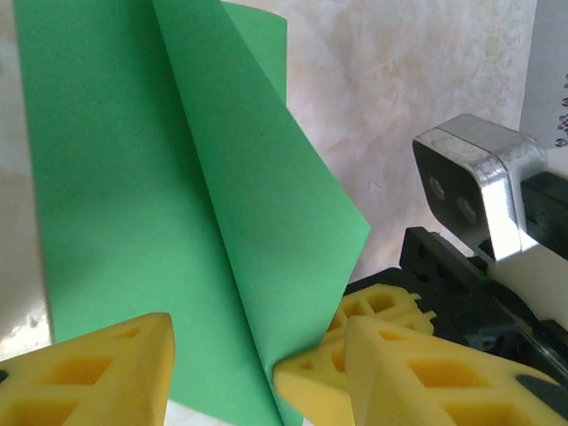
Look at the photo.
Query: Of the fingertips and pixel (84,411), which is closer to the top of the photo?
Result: the fingertips
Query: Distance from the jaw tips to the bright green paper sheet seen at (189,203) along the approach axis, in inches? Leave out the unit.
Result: 1.9
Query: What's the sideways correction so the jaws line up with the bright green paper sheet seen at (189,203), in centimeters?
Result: left: 2.4
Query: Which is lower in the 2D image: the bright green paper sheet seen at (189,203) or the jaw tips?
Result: the jaw tips
